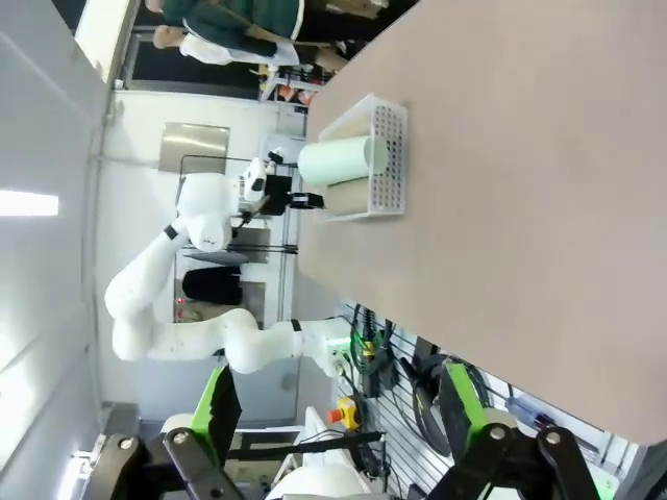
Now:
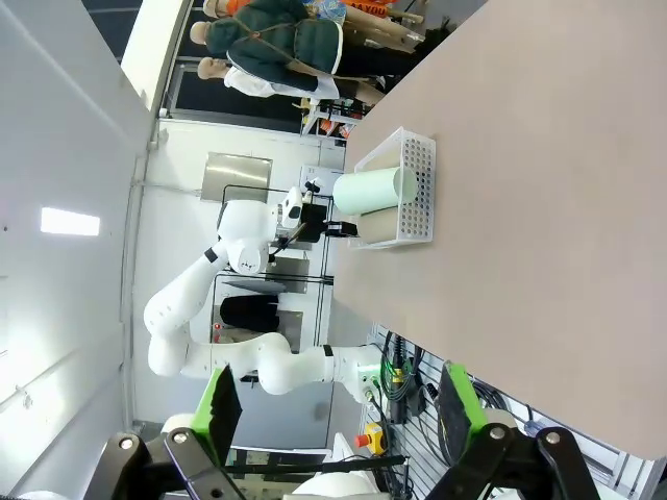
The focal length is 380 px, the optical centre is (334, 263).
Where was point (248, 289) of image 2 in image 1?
[210, 261]
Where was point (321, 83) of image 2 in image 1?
[280, 49]
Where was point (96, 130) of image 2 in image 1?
[51, 107]
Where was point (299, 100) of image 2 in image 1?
[257, 66]
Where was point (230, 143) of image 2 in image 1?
[187, 112]
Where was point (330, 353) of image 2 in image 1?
[299, 328]
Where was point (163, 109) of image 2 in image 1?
[118, 81]
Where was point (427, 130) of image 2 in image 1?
[397, 97]
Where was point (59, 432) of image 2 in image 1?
[31, 422]
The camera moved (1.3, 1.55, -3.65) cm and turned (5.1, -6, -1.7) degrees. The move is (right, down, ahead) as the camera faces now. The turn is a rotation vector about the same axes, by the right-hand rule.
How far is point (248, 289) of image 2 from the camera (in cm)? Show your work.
In image 1: (210, 261)
Lens distortion: small
With the camera's turn undone = (210, 261) rotated by (-5.1, 6, 1.7) degrees = (252, 291)
Disparity in x = 252 - 248 = 4 px, too small to triangulate
Depth ≈ 424.6 cm
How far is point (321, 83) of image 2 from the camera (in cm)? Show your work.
In image 1: (280, 49)
Lens distortion: too large to triangulate
Depth ≈ 229.4 cm
